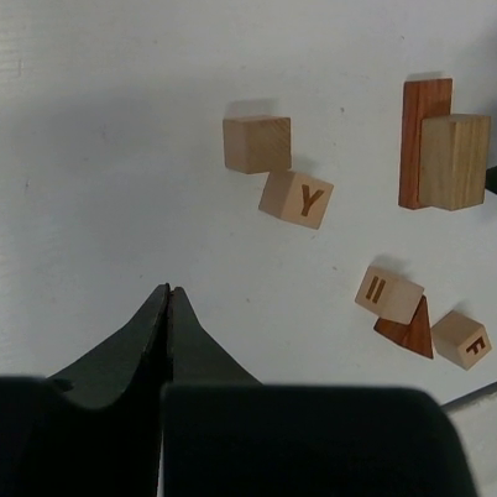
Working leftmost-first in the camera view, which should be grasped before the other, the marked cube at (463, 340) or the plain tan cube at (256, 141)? the plain tan cube
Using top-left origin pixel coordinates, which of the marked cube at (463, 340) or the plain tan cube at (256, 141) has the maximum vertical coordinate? the marked cube
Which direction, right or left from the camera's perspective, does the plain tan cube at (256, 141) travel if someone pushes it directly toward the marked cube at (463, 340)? right
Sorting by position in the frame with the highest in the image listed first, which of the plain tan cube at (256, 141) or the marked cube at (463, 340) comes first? the plain tan cube
